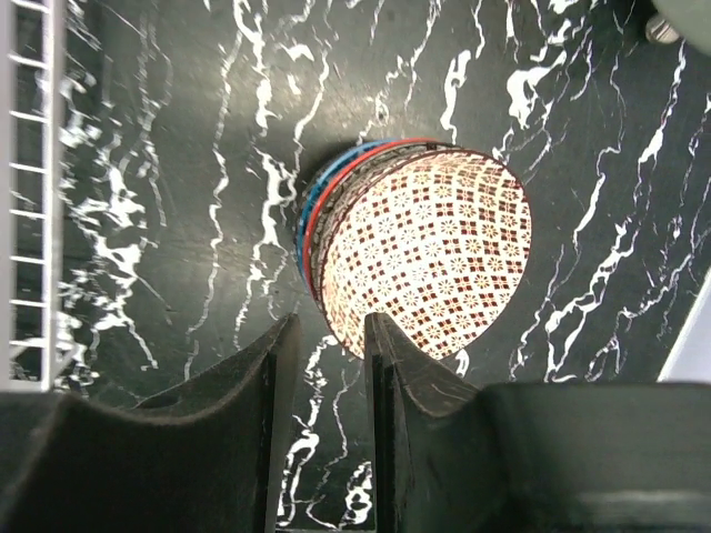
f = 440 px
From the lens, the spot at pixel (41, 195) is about 278 mm away.
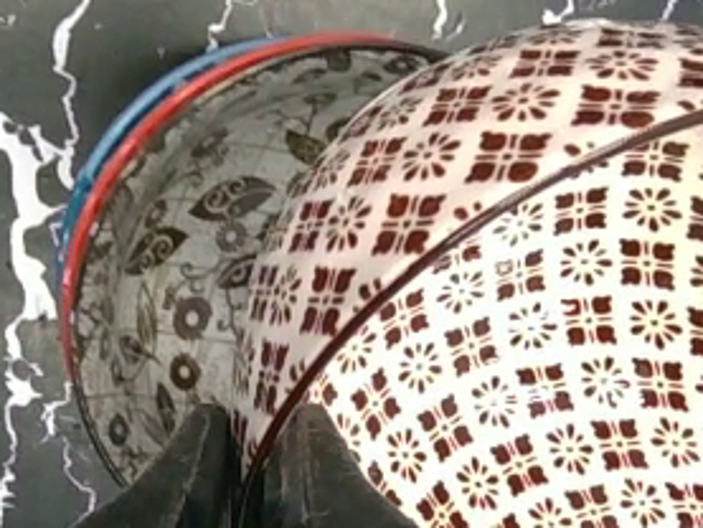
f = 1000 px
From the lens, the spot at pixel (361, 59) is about 191 mm away.
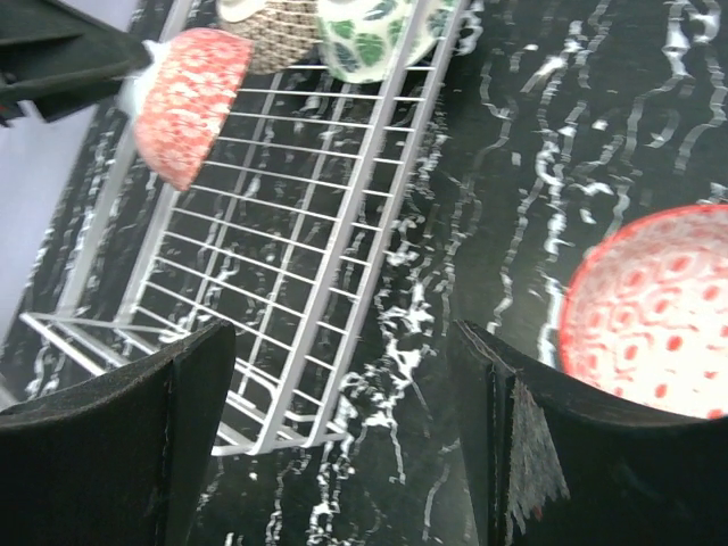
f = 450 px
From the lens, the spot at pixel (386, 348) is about 353 mm away.
